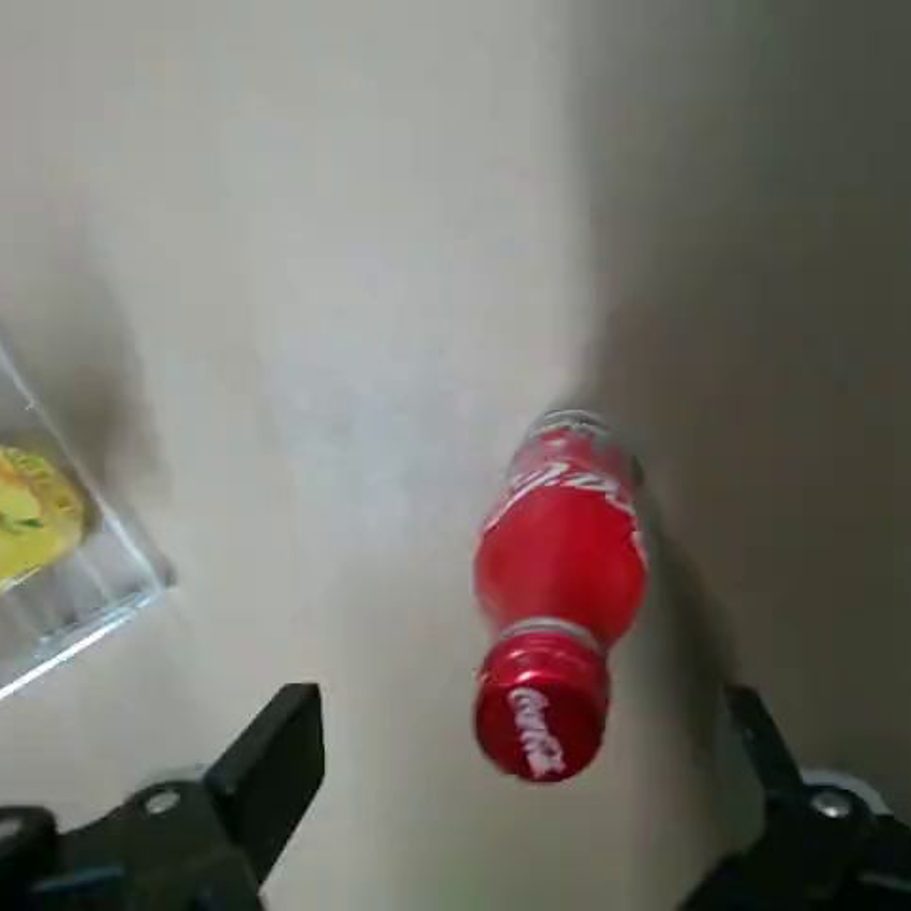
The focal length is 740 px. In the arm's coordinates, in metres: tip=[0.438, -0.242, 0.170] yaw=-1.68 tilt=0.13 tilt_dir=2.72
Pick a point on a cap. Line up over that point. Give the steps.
Cap: pixel (545, 684)
Spot straight below the gripper: (524, 704)
Gap right in the image ≈ 0.004 m
Gap up in the image ≈ 0.007 m
Image right, in the arm's axes = (cos(yaw), sin(yaw)) = (cos(-1.68), sin(-1.68)) = (-0.109, -0.994)
Image up, in the arm's axes = (-sin(yaw), cos(yaw)) = (0.994, -0.109)
Move = gap right × image right + gap up × image up = 0.004 × (-0.109, -0.994) + 0.007 × (0.994, -0.109) = (0.007, -0.005) m
Goal = tip + move = (0.438, -0.242) + (0.007, -0.005) = (0.445, -0.247) m
Distance to move = √(0.007² + (-0.005)²) = 0.009 m
Lined up before moving (within 0.02 m)? 0.009 < 0.02, so yes
